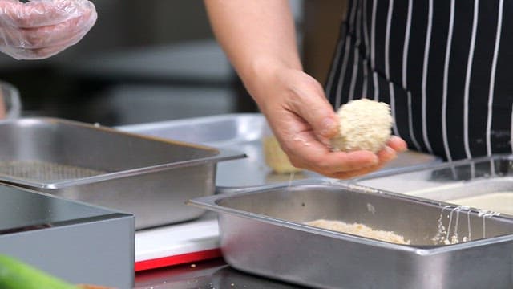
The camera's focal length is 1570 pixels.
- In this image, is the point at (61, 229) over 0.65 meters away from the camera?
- yes
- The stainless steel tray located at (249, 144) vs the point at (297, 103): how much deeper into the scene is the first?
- 0.48 meters
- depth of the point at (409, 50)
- 1.75 meters
